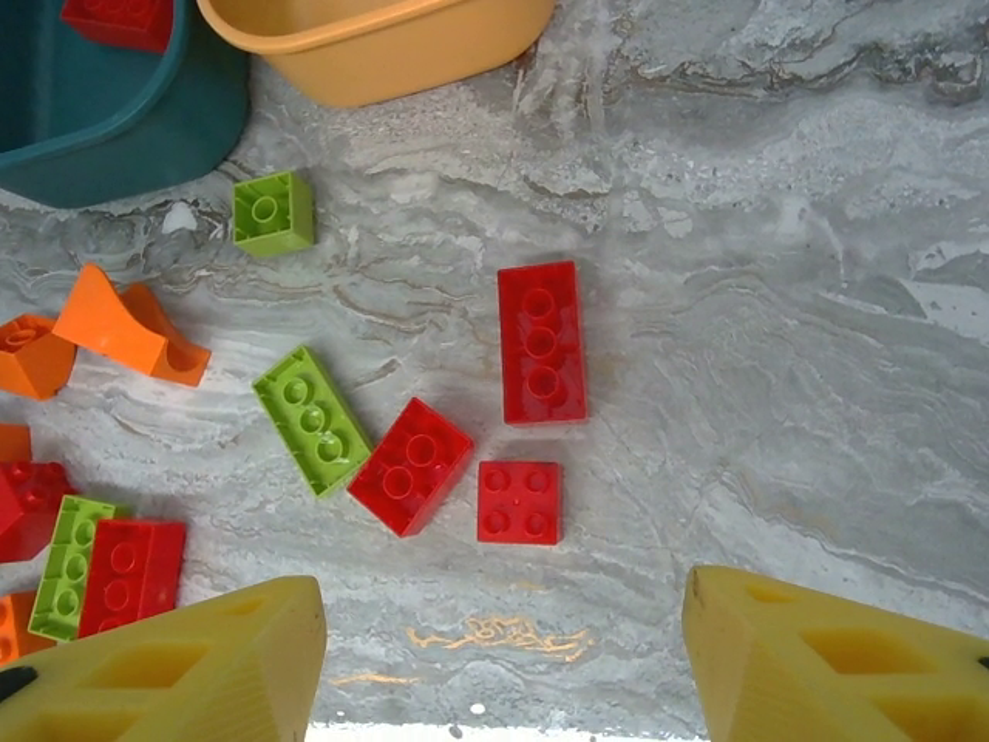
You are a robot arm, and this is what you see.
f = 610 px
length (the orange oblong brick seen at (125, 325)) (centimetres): 7.0
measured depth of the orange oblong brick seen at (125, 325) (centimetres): 27.6
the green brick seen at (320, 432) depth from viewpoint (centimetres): 26.6
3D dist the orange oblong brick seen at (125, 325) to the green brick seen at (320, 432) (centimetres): 10.6
